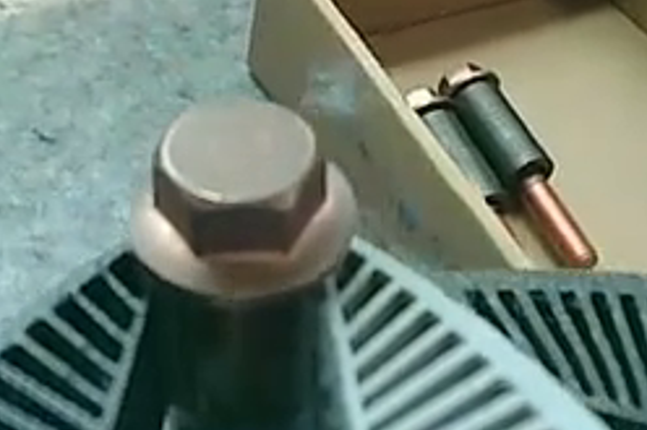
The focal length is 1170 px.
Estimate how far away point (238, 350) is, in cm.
11.3
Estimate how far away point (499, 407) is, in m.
0.091
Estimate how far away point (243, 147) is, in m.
0.109
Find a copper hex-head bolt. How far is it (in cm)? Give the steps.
Location: (243, 212)
Edge pixels: (152, 171), (350, 237)
Size in pixels = sqrt((350 - 152)^2 + (237 - 171)^2) = 209 px
Real size ≈ 2.0 cm
Distance = focal length * real size / size in pixels = 1170 * 2.0 / 209 = 11.2 cm
